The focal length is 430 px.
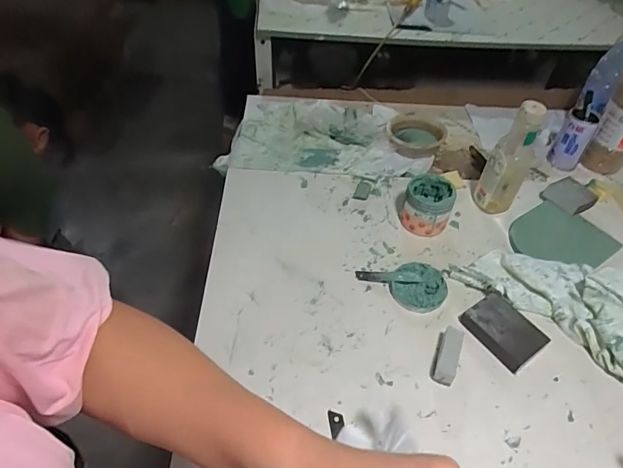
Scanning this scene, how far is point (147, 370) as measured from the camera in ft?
0.95

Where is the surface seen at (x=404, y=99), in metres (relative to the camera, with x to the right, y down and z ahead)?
(0.223, -0.320, 1.005)

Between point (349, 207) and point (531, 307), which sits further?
point (349, 207)

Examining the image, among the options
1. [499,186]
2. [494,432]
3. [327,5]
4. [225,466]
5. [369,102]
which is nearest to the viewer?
[225,466]

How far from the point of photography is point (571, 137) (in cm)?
84.1

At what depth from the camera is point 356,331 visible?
585mm

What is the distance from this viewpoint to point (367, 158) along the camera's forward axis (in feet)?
2.86

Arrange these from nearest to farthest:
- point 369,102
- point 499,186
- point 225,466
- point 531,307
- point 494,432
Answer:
1. point 225,466
2. point 494,432
3. point 531,307
4. point 499,186
5. point 369,102

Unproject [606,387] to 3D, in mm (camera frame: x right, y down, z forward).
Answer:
(392, 203, 541)

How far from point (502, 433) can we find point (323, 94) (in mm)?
781

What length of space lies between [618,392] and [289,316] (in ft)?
1.47

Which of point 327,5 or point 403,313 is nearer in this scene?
point 403,313

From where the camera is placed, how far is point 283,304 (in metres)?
0.62

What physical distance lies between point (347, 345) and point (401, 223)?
0.25m

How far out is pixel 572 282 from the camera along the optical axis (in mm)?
629

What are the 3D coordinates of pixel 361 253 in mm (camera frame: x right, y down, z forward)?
(81, 31, 683)

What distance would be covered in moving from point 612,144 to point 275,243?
2.376 ft

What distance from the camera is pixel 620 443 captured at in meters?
0.49

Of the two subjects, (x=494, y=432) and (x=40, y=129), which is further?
(x=40, y=129)

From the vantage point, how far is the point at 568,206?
755 mm

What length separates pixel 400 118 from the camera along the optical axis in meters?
0.94

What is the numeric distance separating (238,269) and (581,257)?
1.868ft

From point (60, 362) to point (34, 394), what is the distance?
0.072ft
